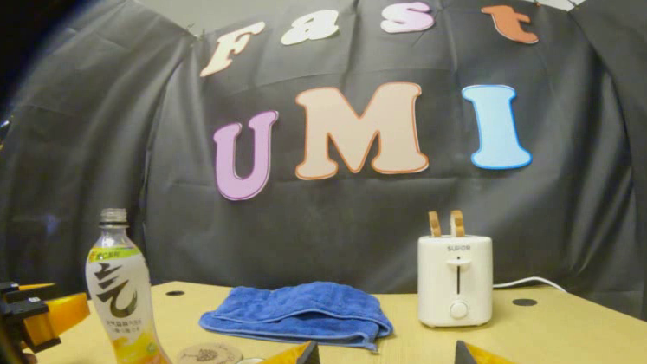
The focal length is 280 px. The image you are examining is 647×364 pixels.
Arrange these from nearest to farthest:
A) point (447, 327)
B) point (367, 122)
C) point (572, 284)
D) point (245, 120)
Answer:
1. point (447, 327)
2. point (572, 284)
3. point (367, 122)
4. point (245, 120)

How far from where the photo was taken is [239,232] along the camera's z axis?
0.918 meters

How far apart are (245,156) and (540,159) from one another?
944 millimetres

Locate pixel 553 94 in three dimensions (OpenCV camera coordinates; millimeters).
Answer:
(678, -369, 618)

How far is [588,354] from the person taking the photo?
164 mm

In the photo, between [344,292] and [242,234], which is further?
[242,234]

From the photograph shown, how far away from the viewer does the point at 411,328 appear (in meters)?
0.402

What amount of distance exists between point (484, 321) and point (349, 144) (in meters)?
0.666

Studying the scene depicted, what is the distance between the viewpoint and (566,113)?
581 millimetres

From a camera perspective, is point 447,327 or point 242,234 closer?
point 447,327

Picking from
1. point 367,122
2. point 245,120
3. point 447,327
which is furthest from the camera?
point 245,120

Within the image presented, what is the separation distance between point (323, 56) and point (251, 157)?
490mm

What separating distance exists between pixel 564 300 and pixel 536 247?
19.9cm

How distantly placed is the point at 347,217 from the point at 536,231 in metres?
0.547

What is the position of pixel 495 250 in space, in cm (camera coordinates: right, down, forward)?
(45.6, 19.5, 61.3)

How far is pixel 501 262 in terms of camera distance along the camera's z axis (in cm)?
60.1

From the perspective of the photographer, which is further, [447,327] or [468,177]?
[468,177]

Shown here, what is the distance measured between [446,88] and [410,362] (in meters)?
0.846

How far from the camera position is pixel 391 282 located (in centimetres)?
72.6

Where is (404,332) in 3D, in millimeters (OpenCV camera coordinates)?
(127, 287, 390)

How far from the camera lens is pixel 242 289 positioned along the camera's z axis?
0.581m

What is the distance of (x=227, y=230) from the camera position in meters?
0.935

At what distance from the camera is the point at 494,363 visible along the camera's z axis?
0.082 m
